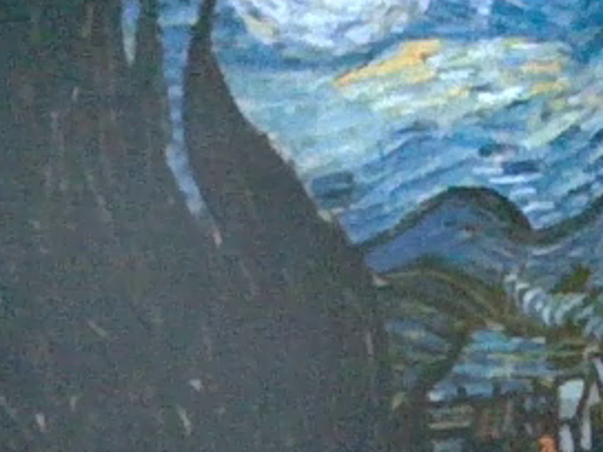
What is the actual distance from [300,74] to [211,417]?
0.094 feet

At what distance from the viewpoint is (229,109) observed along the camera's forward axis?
0.068 m

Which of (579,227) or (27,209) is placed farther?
(579,227)

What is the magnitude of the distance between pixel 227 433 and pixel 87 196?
0.066 ft

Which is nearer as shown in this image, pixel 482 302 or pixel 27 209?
pixel 27 209

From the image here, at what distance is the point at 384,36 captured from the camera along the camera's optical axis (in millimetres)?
79

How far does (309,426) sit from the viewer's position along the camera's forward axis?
2.64 inches

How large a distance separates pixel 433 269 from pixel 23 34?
3.9 cm

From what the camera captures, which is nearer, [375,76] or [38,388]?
[38,388]

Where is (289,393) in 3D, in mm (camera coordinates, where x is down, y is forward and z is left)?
(13, 67, 1)

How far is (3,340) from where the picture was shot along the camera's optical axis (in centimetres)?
5.4

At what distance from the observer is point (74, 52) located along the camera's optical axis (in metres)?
0.061

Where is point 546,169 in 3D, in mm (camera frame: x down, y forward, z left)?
(-5, 88, -23)

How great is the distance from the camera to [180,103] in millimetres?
65

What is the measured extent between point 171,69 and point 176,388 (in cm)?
2.4

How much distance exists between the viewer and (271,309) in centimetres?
6.7

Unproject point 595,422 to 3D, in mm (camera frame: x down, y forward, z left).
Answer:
(19, 87, -29)

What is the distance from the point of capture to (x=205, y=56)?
6.7cm

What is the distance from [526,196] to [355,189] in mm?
21

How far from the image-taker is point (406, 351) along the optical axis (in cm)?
7.4

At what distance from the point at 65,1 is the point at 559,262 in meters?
0.053
